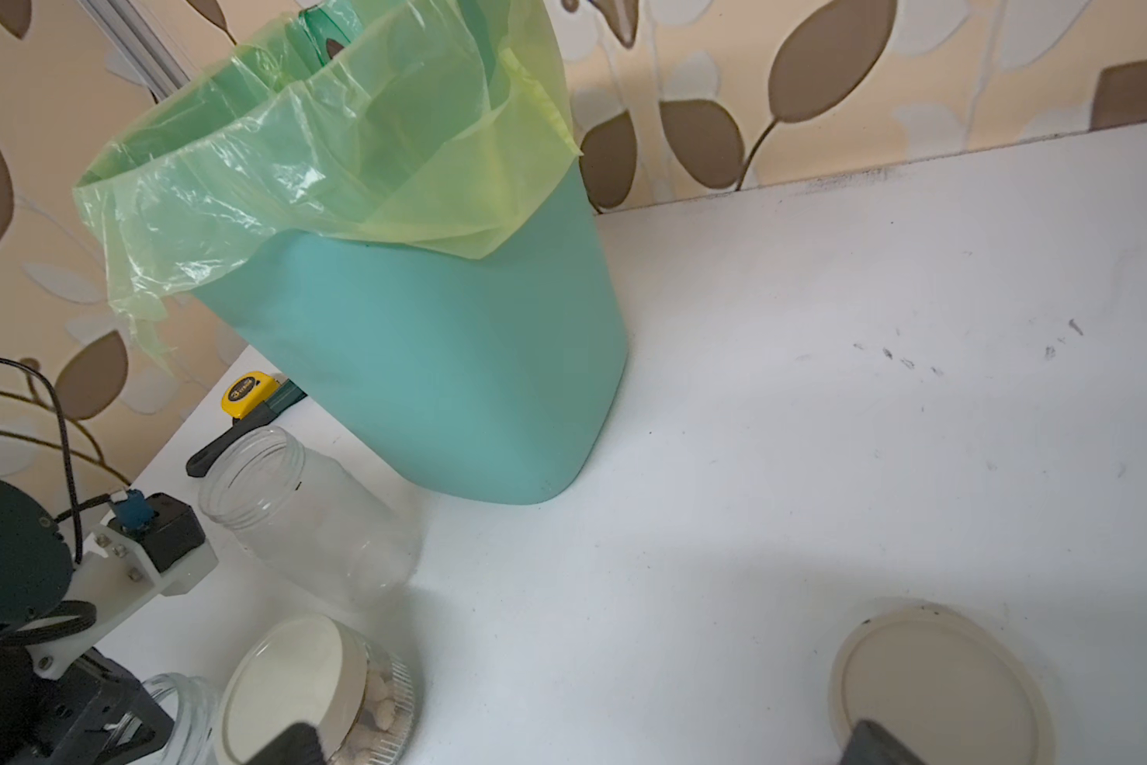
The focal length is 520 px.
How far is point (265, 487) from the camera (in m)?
0.309
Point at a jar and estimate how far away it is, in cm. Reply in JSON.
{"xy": [281, 493], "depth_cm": 30.3}
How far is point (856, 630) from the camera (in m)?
0.249
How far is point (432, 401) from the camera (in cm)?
28.5
